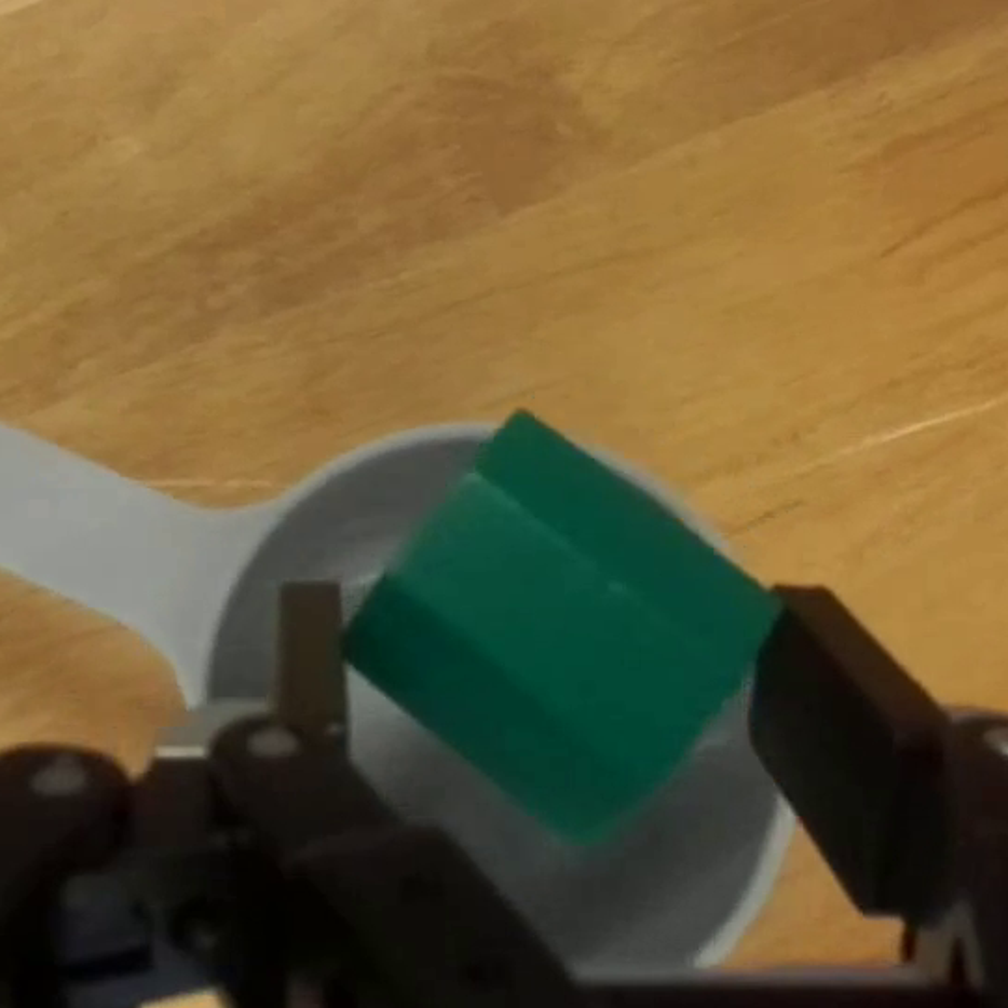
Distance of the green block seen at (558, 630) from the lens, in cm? 15.8 centimeters
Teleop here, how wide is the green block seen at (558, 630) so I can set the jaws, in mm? 39 millimeters
